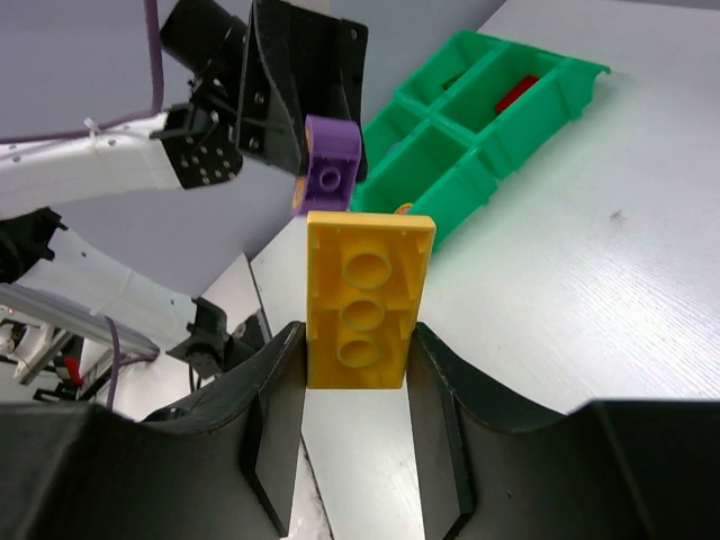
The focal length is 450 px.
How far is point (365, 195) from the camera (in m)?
0.614
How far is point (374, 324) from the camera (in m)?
0.123
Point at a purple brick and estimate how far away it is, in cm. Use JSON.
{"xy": [333, 140], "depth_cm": 23.8}
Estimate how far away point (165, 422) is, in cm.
6.6
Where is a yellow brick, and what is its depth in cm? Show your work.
Position in the image: (368, 259)
Edge pixels: (307, 300), (420, 300)
Size in pixels = 420 - 307 = 113 px
Physical size ≈ 3.0 cm
Distance = focal length × physical size / size in pixels = 450 × 3.0 / 113 = 11.9 cm
